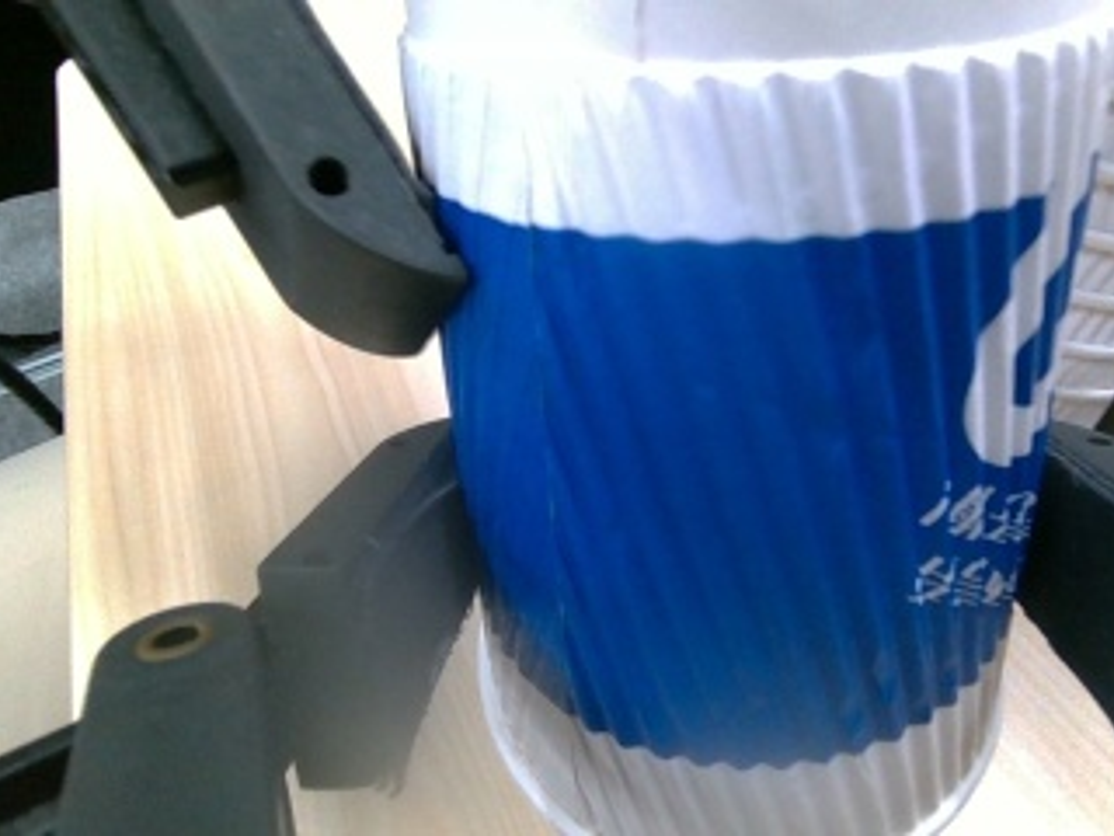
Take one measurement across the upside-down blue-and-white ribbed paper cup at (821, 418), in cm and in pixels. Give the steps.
True span ≈ 5.3 cm
Opposite edges: (454, 418), (1046, 418)
Span in pixels = 1046 − 454 = 592 px
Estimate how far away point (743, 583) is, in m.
0.062
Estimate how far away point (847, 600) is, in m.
0.064
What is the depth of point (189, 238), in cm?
31.0
